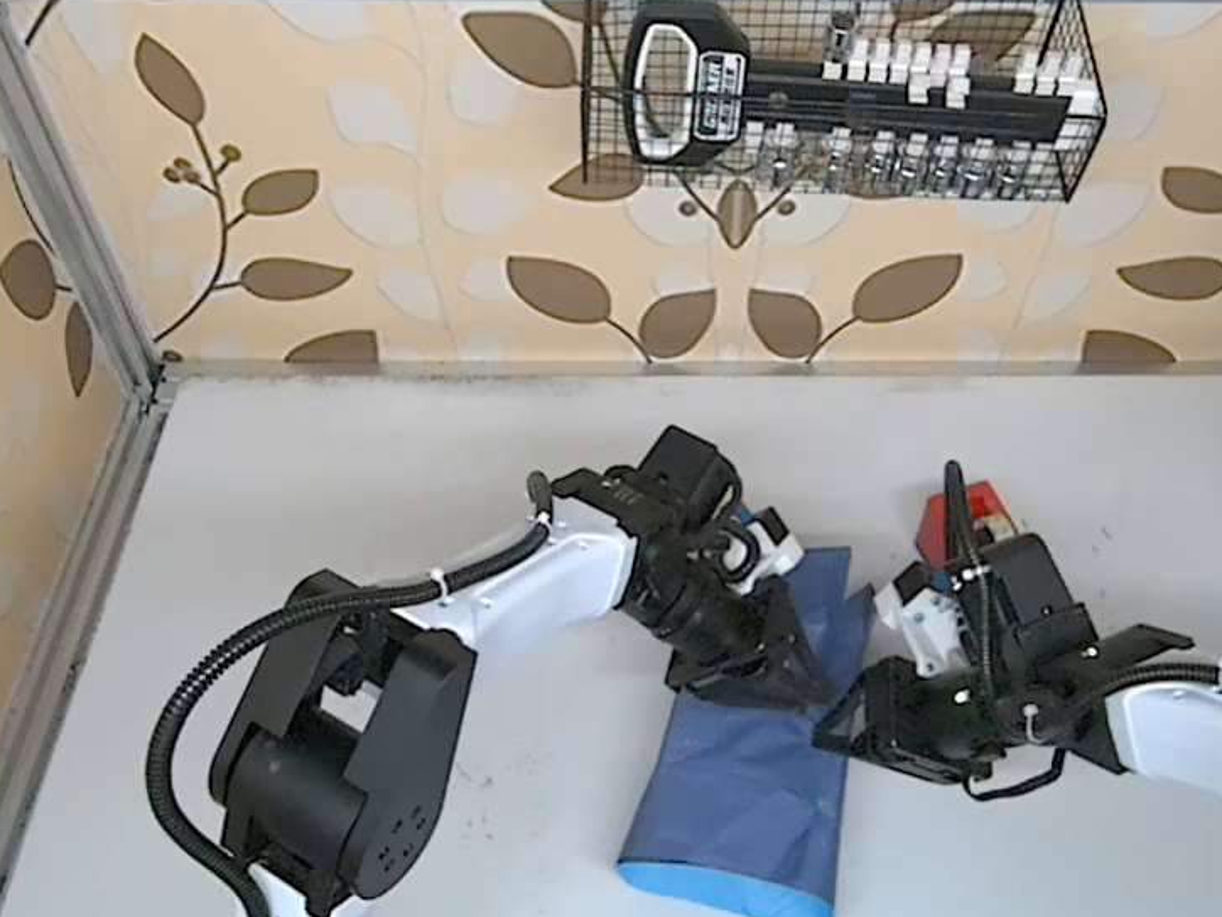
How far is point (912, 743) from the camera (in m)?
0.81
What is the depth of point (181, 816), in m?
0.53
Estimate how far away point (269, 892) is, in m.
0.58
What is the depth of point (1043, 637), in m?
0.74
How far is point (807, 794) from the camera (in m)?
0.87
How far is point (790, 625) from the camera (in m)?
0.86
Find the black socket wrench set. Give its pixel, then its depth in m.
(876, 115), 0.847 m
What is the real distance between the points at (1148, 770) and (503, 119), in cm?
71.3
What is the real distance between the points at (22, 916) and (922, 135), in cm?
85.6
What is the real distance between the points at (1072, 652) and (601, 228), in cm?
59.8
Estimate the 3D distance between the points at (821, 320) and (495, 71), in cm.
39.6
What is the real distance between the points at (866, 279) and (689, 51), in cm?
40.9
